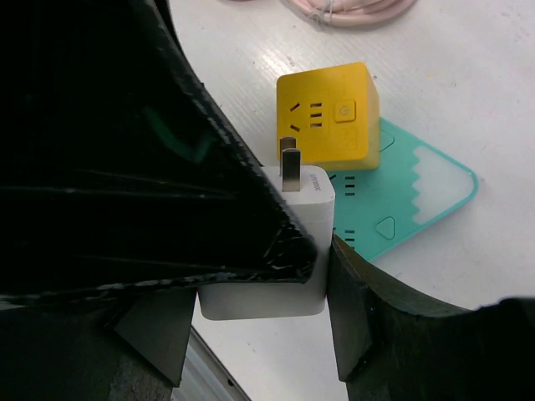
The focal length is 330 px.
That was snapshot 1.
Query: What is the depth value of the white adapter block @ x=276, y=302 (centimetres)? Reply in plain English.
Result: Roughly 13.1 cm.
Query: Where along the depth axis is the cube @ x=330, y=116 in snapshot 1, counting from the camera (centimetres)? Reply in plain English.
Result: 20.2 cm.
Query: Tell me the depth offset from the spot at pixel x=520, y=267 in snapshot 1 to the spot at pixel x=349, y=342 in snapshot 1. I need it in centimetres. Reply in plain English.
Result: Depth difference is -16.4 cm.
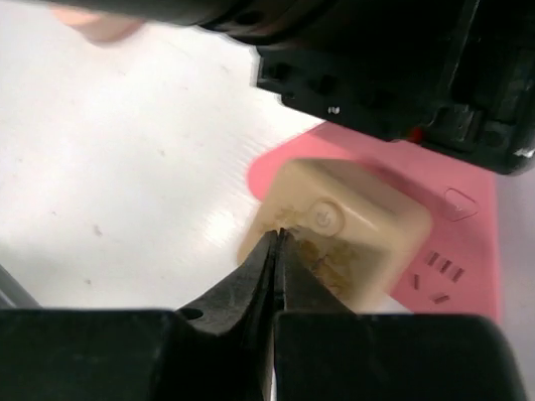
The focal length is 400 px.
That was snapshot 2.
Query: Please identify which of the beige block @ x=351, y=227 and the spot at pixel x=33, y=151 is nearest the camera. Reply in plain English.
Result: The beige block @ x=351, y=227 is closest.
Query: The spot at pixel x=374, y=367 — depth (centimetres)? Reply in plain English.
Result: Roughly 3.1 cm from the viewpoint.
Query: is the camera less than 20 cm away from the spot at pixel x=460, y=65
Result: yes
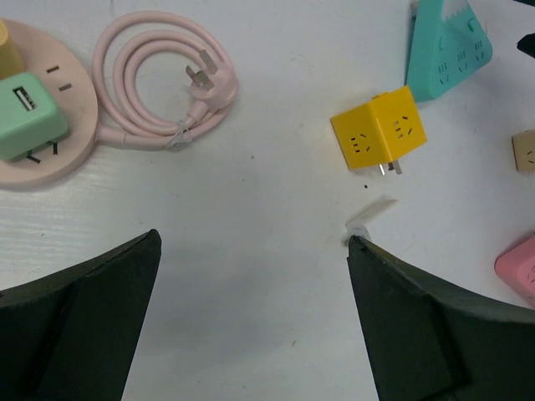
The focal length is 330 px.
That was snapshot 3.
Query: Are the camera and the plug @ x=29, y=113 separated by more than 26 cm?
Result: no
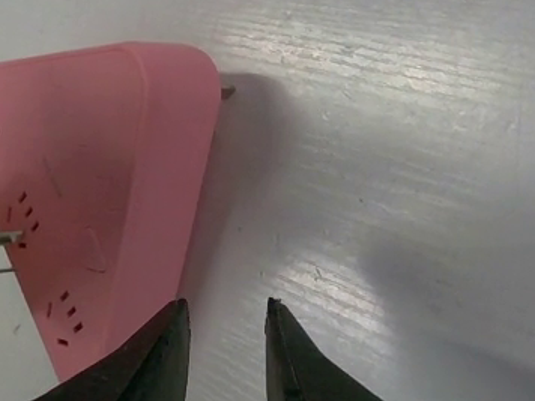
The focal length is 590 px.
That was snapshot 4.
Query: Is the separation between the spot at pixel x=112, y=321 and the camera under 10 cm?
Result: no
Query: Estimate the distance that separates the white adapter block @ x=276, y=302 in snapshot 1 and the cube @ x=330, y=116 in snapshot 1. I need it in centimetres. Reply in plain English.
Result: 12.0 cm
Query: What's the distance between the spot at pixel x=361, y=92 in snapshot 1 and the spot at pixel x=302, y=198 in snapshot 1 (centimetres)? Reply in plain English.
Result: Around 11.1 cm, point to point.
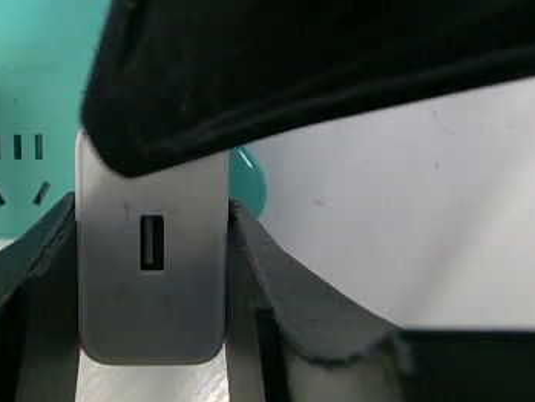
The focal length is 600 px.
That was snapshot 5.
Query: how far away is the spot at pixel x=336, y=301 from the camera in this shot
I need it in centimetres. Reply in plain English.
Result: Close to 8.8 cm.
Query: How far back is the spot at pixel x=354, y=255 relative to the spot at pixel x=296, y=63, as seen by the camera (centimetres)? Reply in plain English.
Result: It's 15.1 cm farther away.
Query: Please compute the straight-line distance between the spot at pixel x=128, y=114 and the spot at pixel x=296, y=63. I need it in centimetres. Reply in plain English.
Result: Around 2.3 cm, point to point.
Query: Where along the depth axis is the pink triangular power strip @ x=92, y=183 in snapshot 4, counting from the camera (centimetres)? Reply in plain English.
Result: I'd estimate 19.4 cm.
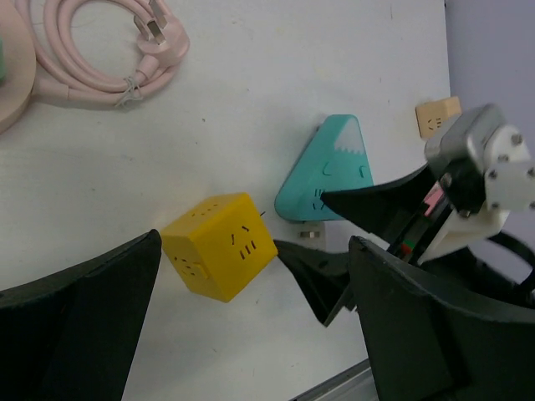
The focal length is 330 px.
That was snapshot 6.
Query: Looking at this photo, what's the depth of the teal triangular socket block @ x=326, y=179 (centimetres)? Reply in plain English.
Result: 34.2 cm from the camera.
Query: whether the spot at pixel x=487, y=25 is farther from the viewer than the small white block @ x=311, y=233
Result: yes
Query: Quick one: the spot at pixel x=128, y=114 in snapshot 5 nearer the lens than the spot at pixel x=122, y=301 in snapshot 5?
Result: yes
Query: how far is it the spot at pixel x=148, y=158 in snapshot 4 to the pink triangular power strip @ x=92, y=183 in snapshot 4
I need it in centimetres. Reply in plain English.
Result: approx 2.6 cm
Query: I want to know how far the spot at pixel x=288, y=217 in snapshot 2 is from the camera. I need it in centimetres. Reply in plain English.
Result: Its depth is about 15.3 cm.
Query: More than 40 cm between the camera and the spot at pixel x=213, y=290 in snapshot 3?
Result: no
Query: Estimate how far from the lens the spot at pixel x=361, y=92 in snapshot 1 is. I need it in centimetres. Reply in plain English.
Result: 19.4 cm.
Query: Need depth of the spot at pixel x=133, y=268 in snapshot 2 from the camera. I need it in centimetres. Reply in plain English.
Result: Roughly 30.3 cm.
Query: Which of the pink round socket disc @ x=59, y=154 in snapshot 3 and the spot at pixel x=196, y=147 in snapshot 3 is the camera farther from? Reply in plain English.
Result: The spot at pixel x=196, y=147 in snapshot 3, I'd say.
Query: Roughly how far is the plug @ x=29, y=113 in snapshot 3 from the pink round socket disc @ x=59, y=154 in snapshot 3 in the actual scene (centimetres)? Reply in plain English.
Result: Estimated: 4.8 cm.
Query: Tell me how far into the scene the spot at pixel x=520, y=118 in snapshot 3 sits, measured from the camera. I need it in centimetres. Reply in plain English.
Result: Its depth is about 50.6 cm.
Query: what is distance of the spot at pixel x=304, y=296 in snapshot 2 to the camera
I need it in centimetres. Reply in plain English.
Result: Looks like 8.7 cm.
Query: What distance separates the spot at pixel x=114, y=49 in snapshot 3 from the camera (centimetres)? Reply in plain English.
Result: I'd say 24.9 cm.
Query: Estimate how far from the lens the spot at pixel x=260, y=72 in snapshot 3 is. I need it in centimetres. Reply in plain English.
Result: 30.5 cm from the camera.
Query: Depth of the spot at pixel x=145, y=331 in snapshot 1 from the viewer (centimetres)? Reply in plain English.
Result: It's 8.2 cm away.
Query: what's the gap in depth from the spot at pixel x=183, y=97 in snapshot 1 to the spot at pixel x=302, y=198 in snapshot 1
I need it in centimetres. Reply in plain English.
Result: Around 4.2 cm, I think.
